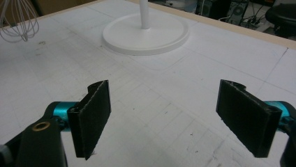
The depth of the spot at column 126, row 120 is 7.8 inches.
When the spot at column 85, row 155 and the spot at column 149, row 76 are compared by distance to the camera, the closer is the spot at column 85, row 155.
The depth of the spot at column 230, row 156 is 6.2 inches.
